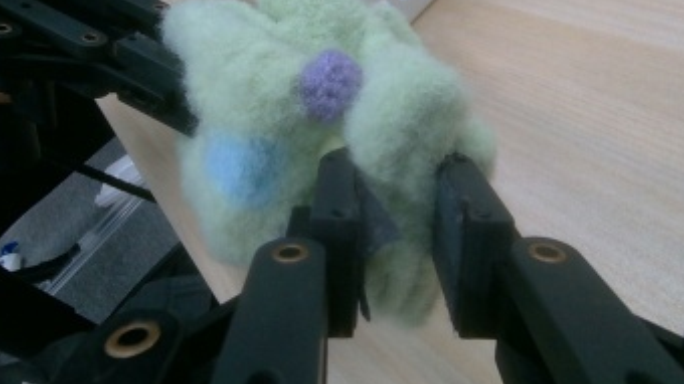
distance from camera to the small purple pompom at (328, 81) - 3.6 in
